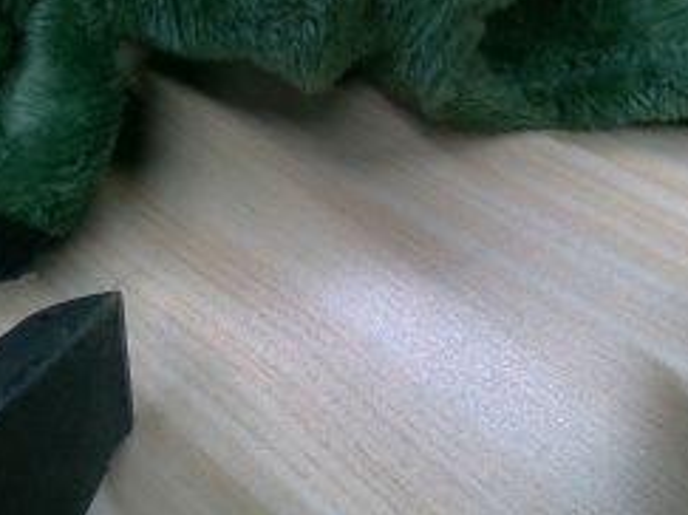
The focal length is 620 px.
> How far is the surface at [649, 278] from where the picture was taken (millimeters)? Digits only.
109
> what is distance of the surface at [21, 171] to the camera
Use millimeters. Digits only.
97
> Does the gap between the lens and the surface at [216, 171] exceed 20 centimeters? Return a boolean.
false
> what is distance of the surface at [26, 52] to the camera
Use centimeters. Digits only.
10.2
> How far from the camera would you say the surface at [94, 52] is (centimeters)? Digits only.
10.3
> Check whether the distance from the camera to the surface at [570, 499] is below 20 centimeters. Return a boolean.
true
